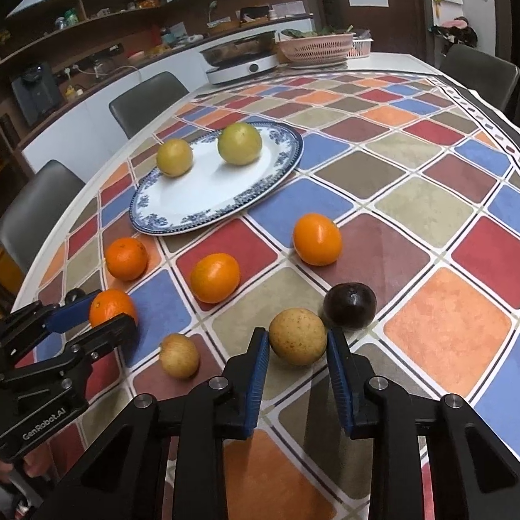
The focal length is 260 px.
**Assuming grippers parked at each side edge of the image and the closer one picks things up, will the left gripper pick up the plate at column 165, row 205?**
Yes.

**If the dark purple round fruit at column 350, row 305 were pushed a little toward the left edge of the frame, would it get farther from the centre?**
No.

